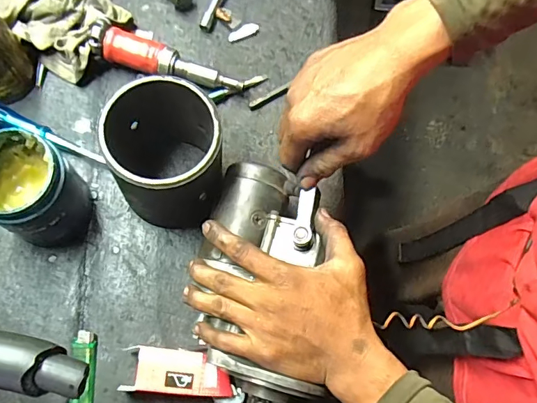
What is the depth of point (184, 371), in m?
0.433
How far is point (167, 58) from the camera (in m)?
0.512
